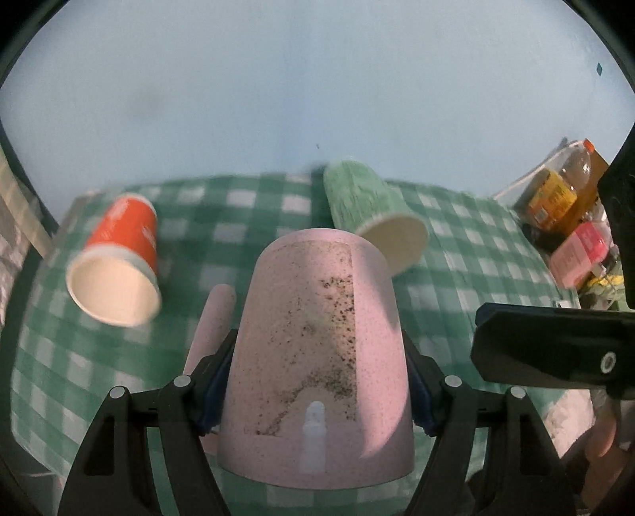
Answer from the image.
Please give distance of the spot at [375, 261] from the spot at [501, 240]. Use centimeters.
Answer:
38.6 cm
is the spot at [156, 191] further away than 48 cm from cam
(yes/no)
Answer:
no
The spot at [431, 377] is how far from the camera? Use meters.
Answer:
0.075 m
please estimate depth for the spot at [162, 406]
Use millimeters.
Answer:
57 mm
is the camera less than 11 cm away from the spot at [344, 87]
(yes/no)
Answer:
no
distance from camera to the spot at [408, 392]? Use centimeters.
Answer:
7.4 cm
